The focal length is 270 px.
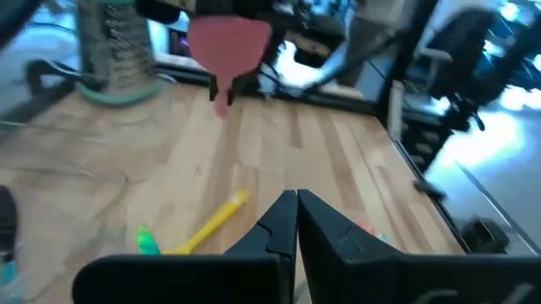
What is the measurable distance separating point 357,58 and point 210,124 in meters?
0.385

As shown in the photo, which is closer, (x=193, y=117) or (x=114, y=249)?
(x=114, y=249)

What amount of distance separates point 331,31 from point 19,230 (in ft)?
1.294

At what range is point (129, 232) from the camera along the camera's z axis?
0.328m

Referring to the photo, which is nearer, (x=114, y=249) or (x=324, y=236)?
(x=324, y=236)

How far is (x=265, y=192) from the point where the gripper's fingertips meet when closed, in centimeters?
32.4

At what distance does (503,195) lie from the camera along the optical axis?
203.5 cm

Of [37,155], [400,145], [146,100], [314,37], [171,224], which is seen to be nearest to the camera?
[314,37]

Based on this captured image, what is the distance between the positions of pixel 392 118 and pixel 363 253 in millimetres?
687

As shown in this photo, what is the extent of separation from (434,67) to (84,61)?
2.289 meters

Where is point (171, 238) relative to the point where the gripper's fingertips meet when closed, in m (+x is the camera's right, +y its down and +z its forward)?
(-0.134, 0.084, 0.224)

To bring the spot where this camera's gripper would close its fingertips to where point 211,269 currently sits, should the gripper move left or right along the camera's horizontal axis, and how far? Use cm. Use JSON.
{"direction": "left", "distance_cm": 1.8}

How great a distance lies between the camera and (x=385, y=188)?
497 mm

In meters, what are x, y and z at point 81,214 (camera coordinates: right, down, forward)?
(-0.237, 0.074, 0.336)

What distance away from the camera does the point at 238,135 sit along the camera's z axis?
54.6 centimetres

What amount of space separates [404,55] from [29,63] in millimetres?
801

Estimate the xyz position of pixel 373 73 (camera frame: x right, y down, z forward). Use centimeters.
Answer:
(25.6, -20.7, 69.2)

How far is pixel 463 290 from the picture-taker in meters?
0.036

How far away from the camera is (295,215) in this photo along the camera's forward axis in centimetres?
8.0

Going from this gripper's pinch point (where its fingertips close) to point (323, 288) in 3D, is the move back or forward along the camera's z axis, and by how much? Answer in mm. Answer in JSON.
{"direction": "back", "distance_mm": 39}

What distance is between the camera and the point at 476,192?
200.0 cm

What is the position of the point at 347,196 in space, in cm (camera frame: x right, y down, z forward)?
(12.7, 7.0, 45.9)

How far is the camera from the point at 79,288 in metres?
0.036

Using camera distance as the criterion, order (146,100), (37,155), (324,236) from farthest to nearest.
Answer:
(146,100), (37,155), (324,236)

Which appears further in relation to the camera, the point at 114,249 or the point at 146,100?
the point at 146,100

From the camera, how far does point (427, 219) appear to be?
449mm

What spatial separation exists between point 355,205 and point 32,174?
1.549 ft
